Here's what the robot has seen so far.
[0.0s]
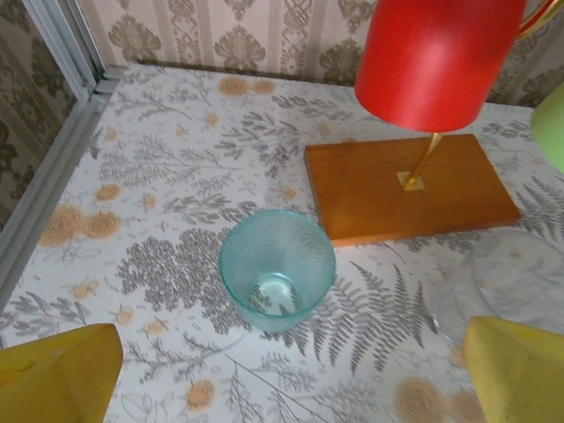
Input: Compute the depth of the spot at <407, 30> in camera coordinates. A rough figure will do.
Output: 176 millimetres.
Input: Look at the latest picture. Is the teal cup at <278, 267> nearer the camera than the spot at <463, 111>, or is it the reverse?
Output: The spot at <463, 111>.
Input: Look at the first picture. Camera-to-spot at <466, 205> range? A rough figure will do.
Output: 360 millimetres.
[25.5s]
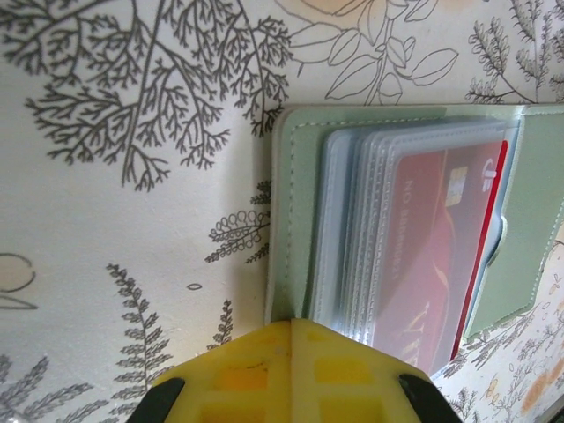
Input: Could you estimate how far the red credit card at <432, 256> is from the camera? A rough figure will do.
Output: 104 millimetres.
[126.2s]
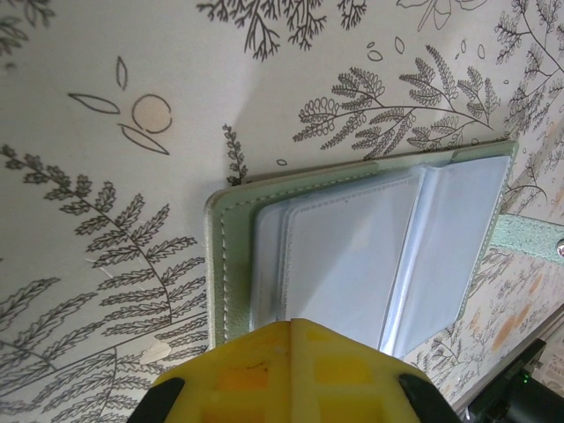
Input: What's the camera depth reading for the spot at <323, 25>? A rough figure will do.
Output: 80 millimetres.
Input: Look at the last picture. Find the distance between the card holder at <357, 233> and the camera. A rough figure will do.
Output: 104 millimetres.
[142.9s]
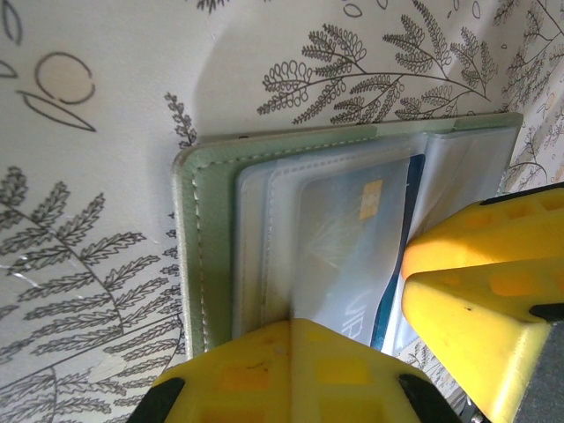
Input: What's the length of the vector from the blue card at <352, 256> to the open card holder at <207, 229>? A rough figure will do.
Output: 49 millimetres.
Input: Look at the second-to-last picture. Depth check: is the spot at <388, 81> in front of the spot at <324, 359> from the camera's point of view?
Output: Nope.
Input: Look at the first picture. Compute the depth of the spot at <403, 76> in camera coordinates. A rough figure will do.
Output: 191 millimetres.
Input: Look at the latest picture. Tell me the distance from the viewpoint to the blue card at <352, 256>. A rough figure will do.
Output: 103 millimetres.
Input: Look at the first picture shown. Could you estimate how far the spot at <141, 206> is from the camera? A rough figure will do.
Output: 354 millimetres.
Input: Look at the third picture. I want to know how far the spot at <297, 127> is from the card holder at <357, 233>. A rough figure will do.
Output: 38 millimetres.
